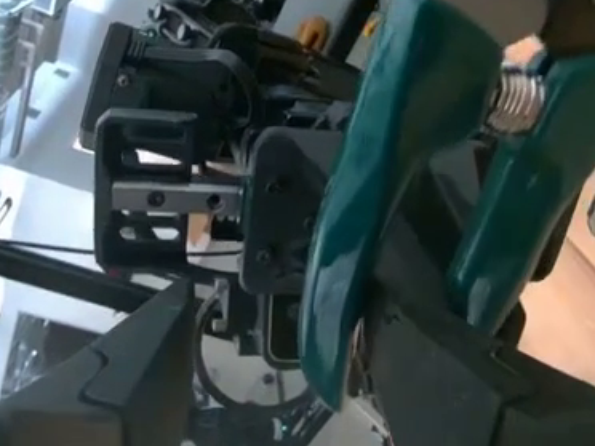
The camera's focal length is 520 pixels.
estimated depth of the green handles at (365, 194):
10 centimetres
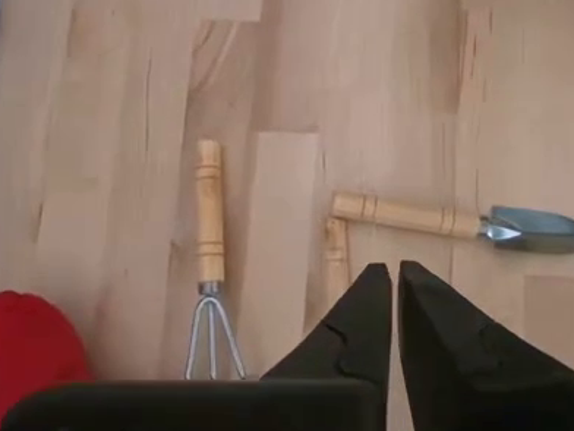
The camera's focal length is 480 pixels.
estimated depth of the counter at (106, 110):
34 centimetres
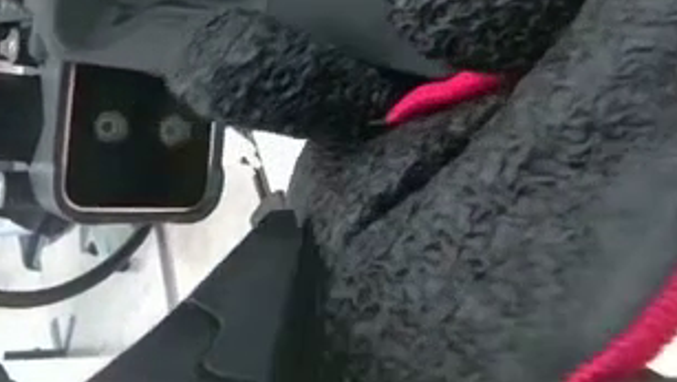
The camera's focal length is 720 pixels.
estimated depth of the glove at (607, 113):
8 centimetres
